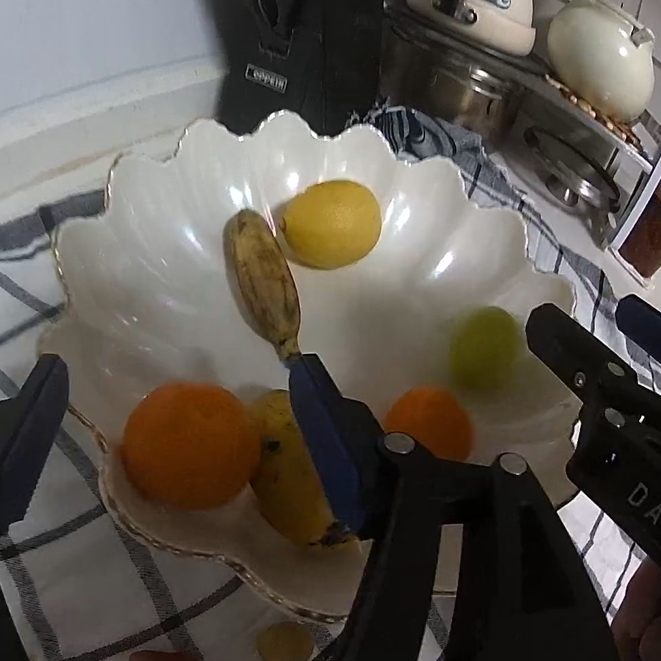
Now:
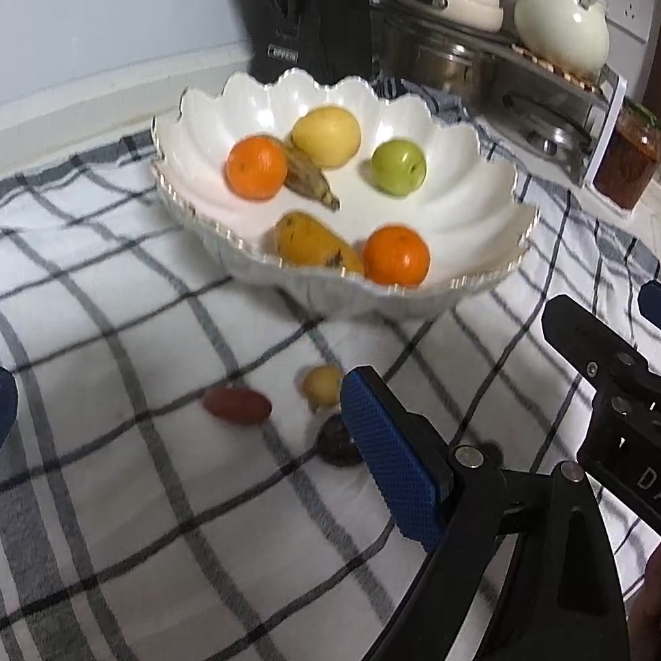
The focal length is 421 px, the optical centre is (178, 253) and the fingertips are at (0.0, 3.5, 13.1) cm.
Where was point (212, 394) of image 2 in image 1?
[138, 660]
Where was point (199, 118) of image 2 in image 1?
[142, 196]
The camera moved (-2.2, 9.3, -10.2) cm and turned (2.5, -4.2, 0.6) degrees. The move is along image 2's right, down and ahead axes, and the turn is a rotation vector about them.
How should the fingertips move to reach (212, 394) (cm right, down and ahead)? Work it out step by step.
Match in image 1: (138, 660)
Lens distortion: too large to triangulate
Depth by eye ~ 19.6 cm
Right of the camera ~ 1.7 cm
Down from the camera ~ 6.9 cm
From the fingertips = (right, down, depth) - fingertips = (1.7, 6.9, 19.6) - (0.0, 3.5, 13.1) = (1.7, 3.4, 6.5) cm
If I closed now, would that point be between the fingertips? no
